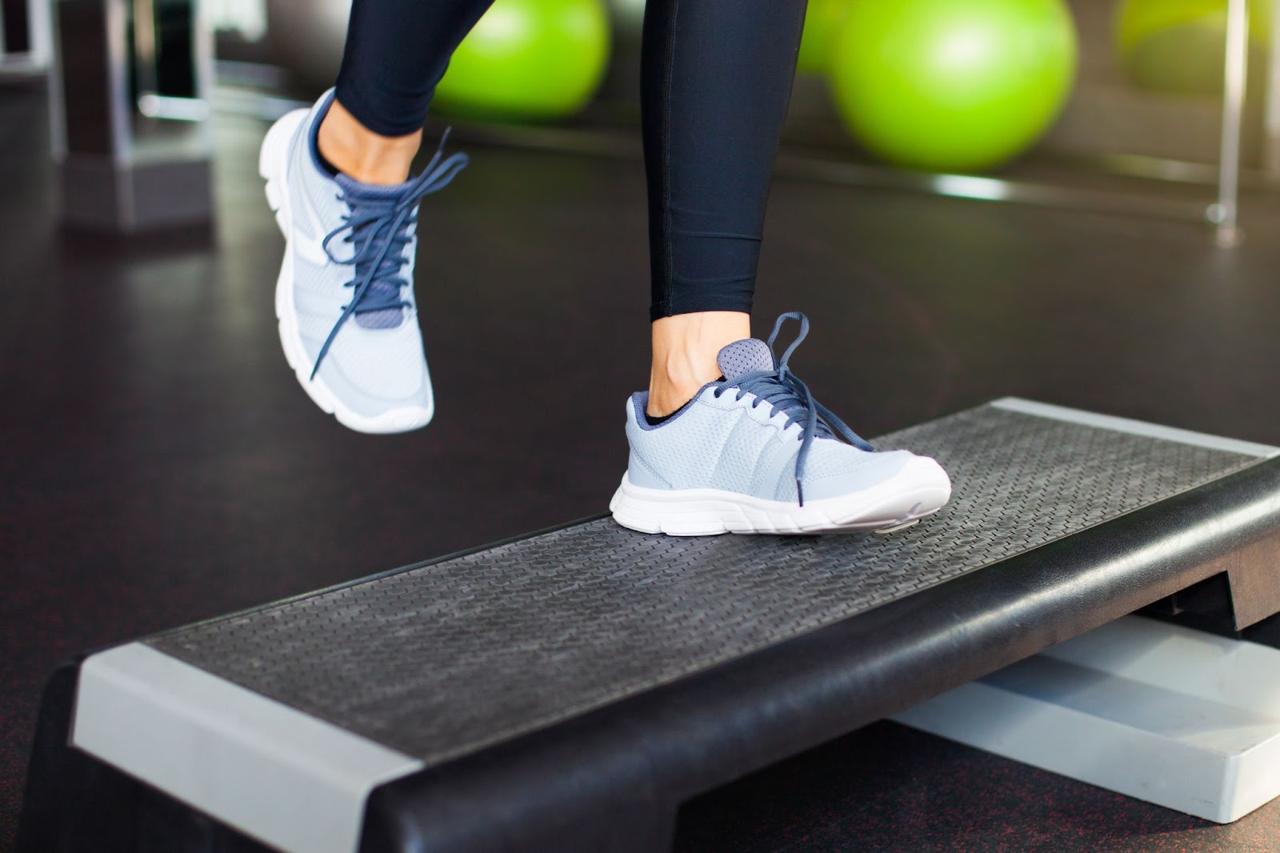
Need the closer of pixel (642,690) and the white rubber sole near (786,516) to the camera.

Pixel (642,690) is nearer.

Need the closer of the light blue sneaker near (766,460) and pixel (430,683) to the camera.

Pixel (430,683) is nearer.

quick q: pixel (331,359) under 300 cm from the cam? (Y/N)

Y.

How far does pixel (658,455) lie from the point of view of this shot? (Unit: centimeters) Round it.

The depth is 178 cm.

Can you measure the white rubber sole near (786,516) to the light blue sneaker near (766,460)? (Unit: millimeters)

It comes to 46 mm.

